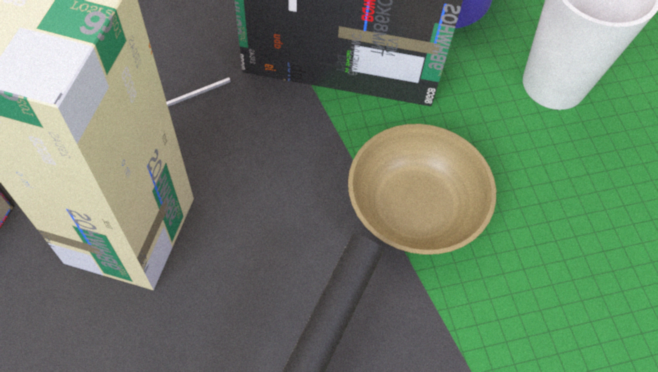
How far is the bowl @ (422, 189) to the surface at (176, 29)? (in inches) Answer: It comes to 9.6 in.
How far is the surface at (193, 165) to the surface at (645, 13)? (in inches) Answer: It comes to 13.2 in.
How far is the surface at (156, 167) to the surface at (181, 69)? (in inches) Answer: It comes to 6.7 in.
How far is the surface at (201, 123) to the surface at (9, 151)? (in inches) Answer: It comes to 8.2 in.
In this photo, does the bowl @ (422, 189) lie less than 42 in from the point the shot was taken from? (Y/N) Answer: Y
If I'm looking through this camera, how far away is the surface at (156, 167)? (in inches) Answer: Approximately 15.9 in.
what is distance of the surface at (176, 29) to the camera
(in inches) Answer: Roughly 22.4 in from the viewpoint.
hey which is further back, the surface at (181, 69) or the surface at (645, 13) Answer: the surface at (181, 69)
